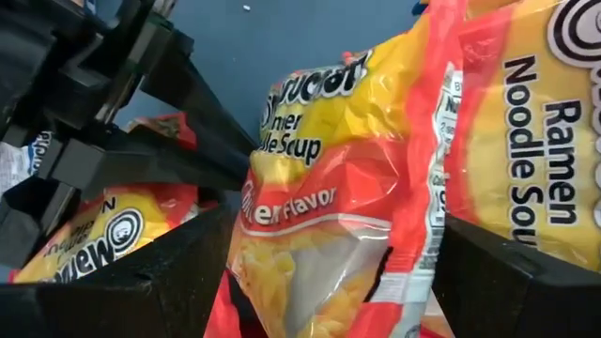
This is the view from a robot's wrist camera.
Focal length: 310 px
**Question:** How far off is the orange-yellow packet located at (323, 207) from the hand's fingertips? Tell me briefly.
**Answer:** Measured from the fingertips, the orange-yellow packet located at (323, 207) is 1.2 centimeters away.

